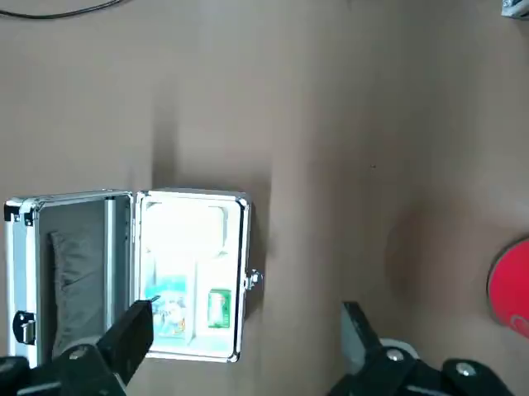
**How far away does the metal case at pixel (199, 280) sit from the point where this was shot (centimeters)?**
Close to 49.7 centimeters.

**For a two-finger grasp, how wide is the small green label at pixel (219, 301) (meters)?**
That'd be about 0.035 meters.

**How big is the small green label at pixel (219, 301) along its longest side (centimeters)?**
About 6.2 centimeters, I think.

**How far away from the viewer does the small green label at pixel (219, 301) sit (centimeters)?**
49.5 centimeters or so.

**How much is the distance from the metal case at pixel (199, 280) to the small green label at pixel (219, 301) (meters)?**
Roughly 0.045 meters in a straight line.

